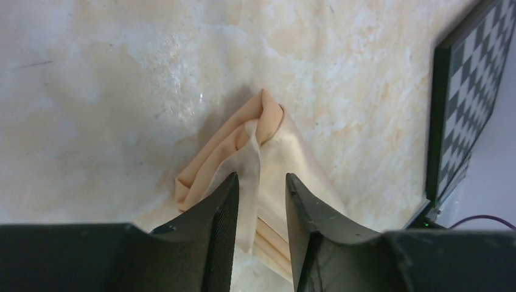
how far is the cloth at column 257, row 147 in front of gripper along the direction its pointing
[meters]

0.015 m

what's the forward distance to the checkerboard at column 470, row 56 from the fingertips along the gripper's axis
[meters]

0.251 m

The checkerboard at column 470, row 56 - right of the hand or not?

yes

